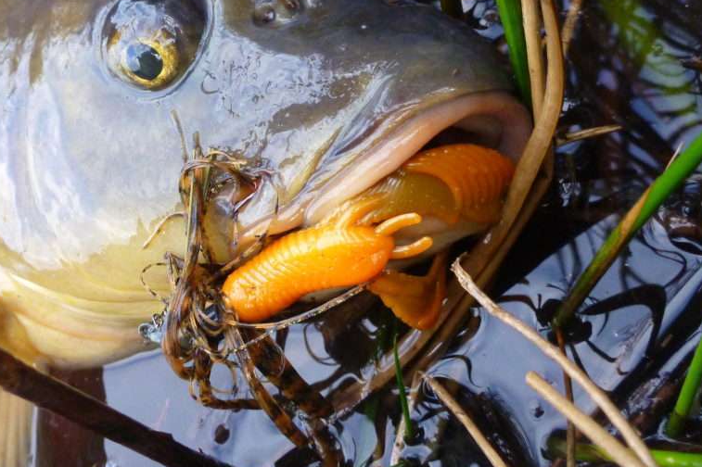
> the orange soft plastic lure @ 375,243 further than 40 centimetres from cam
no
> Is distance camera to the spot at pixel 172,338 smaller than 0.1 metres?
no
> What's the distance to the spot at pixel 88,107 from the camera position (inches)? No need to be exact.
11 inches
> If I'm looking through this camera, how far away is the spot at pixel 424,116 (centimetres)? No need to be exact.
23 centimetres
